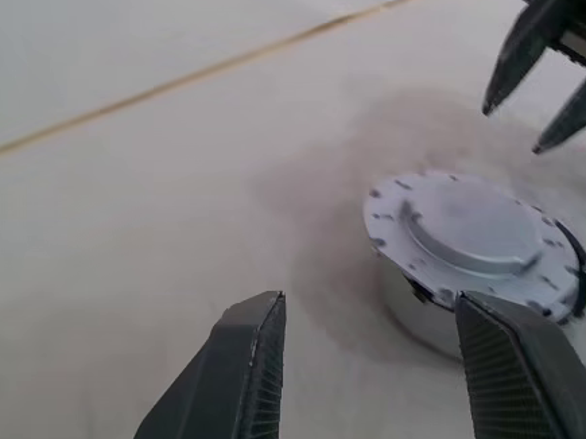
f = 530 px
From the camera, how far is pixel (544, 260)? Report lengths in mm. Approximately 216 mm.
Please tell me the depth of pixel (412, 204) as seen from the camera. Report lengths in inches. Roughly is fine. I'd say 9 in.
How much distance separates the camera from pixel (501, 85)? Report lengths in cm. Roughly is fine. Its depth is about 24 cm.
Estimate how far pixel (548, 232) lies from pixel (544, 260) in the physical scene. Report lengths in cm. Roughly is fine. Close to 2 cm.
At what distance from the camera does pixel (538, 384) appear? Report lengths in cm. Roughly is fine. Looks like 6 cm.
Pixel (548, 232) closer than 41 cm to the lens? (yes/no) Yes
